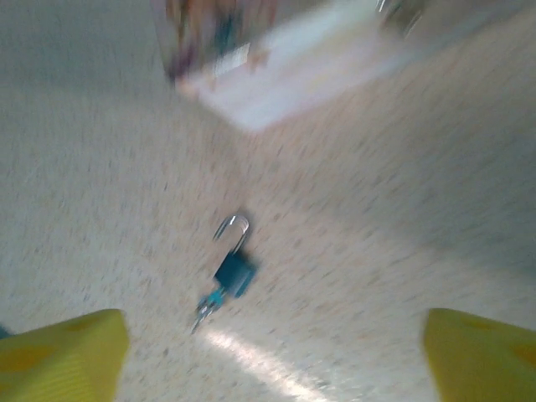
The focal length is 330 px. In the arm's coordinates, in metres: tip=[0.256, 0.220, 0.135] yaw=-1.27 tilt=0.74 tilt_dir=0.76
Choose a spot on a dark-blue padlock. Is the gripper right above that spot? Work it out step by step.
Dark-blue padlock: at (235, 274)
Where the gripper would land: (348, 293)
Offset right in the image ~ -0.074 m
Offset up in the image ~ 0.012 m
Image right, in the arm's axes = (cos(yaw), sin(yaw)) = (cos(-1.27), sin(-1.27)) = (0.296, -0.955)
Image up, in the arm's axes = (-sin(yaw), cos(yaw)) = (0.955, 0.296)
Move = offset right * image right + offset up * image up = -0.074 * (0.296, -0.955) + 0.012 * (0.955, 0.296) = (-0.010, 0.074) m
Goal = tip + move = (0.256, 0.220) + (-0.010, 0.074) = (0.246, 0.294) m
Distance to move = sqrt((-0.010)**2 + 0.074**2) = 0.075 m
Lined up (within 0.02 m)? 0.075 >= 0.02, so no
